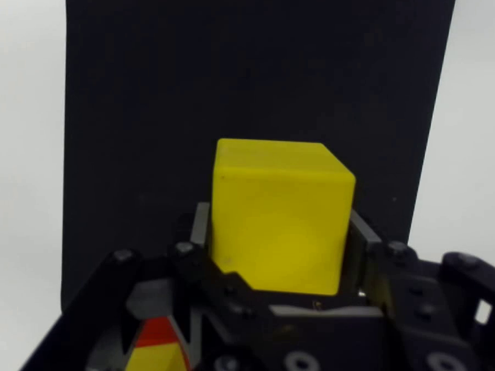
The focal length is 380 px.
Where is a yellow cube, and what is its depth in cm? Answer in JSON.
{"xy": [281, 183], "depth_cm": 14.1}
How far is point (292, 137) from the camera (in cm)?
37.5
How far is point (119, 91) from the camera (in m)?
0.41
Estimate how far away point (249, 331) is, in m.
0.08
